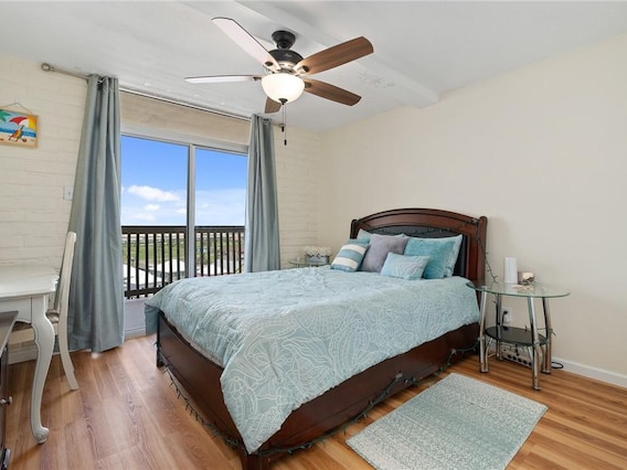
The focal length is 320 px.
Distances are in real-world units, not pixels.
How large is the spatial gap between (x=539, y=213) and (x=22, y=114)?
171 inches

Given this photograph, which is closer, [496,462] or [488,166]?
[496,462]

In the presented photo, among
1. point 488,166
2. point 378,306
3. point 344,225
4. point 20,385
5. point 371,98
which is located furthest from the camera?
point 344,225

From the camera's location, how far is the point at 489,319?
290 centimetres

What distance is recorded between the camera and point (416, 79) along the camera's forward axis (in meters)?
2.92

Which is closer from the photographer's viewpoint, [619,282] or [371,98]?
[619,282]

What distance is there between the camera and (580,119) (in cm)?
233

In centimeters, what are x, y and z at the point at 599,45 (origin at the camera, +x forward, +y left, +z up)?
(224, -210, 139)

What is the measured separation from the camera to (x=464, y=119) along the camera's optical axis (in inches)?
119

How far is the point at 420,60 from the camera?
8.40 feet

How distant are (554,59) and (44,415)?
14.2 feet

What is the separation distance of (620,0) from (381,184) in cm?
238

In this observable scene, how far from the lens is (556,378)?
90.5 inches

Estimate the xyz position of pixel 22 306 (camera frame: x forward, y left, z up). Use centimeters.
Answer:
(160, 143, -35)

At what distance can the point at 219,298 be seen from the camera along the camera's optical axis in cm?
197

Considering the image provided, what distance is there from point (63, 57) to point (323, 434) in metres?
3.43

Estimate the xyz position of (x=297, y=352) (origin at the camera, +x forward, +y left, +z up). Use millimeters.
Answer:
(1489, 74, -553)

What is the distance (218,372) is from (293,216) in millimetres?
3038

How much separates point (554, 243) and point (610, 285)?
45cm

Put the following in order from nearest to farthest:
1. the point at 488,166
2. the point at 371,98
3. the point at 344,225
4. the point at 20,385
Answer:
the point at 20,385 → the point at 488,166 → the point at 371,98 → the point at 344,225

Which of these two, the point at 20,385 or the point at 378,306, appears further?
the point at 20,385

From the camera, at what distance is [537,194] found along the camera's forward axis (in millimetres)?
2554

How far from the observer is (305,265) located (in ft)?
14.0
